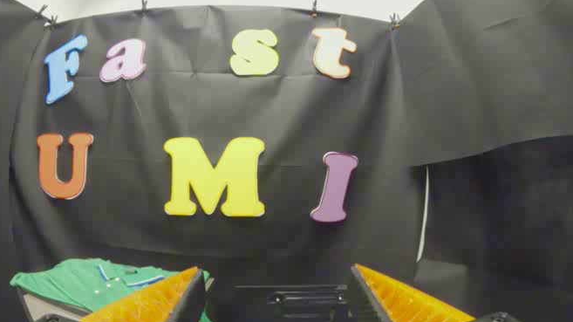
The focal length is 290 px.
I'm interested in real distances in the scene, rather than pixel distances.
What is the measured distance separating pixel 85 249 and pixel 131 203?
0.382 metres

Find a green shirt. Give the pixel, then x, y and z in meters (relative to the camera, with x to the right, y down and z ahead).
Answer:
(98, 279), at (-0.420, 0.302, 0.486)

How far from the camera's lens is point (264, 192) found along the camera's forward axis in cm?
105.7

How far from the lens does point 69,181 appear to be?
0.999 metres

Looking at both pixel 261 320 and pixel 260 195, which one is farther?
pixel 260 195

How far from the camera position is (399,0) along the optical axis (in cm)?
120.5

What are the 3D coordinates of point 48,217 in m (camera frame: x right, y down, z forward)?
(-1.129, 0.298, 0.981)

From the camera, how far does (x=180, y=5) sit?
1103 mm

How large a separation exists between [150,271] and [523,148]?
3.599 feet

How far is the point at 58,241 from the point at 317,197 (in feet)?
4.044

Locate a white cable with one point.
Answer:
(425, 215)

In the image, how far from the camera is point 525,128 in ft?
1.759

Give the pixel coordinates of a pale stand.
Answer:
(40,304)

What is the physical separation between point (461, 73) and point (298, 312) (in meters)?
0.968

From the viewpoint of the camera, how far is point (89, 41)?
40.08 inches

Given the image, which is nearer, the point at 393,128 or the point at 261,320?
the point at 261,320

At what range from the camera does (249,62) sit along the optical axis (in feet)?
3.522

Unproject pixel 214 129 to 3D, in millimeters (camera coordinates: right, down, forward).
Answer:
(-271, -136, 1043)

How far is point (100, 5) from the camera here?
1.105m

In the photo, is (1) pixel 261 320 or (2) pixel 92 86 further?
(2) pixel 92 86
